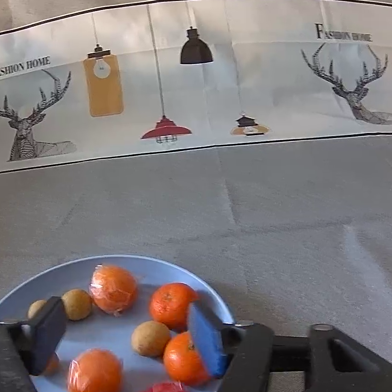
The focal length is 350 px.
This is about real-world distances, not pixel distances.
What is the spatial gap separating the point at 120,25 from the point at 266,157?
0.333 m

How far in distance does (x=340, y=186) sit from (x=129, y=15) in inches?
17.05

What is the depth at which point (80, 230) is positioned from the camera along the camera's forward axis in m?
0.379

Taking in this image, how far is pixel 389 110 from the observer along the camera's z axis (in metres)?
0.608

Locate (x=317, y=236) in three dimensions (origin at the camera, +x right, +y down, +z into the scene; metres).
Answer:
(0.125, 0.038, 0.351)

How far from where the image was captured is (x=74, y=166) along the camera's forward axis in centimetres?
51.2

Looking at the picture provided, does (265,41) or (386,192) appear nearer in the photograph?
(386,192)

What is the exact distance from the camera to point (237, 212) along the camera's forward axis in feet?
1.280

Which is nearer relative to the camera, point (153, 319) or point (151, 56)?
point (153, 319)

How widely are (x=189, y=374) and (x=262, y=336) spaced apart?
13.7 centimetres

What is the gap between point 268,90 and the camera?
609 millimetres

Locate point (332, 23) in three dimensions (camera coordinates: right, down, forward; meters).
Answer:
(0.269, -0.321, 0.582)

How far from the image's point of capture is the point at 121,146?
1.814ft

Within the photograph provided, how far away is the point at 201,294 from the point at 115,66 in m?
0.457

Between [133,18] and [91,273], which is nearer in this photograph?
[91,273]

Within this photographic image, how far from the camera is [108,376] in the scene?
0.191 metres

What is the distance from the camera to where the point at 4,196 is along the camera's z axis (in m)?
0.451
